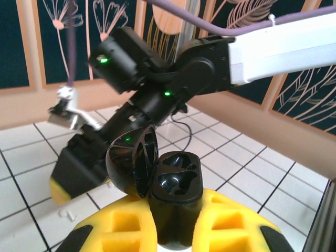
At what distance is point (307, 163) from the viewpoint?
72.3 centimetres

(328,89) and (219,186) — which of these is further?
(328,89)

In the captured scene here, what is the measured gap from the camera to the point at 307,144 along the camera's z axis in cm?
71.1

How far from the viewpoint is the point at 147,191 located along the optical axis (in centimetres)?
8.0

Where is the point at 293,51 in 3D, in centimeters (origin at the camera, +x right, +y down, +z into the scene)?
(14.1, -8.5, 22.9)

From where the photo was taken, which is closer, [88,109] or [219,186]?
[219,186]

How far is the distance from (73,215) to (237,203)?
1.291 feet

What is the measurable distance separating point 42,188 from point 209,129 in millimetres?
559

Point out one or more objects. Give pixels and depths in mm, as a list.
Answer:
- black charging case (175, 175): 87 mm

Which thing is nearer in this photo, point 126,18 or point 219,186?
point 219,186

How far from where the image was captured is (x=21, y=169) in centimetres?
45.7

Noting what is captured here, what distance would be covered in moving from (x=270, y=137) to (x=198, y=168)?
0.795 meters

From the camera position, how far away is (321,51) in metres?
0.227

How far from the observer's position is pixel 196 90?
237 mm

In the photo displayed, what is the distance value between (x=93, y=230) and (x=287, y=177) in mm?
670

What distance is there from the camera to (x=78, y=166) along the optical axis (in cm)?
23.2

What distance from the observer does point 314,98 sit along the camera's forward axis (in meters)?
0.668

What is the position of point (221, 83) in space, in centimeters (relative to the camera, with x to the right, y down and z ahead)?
(6.4, -5.1, 24.2)
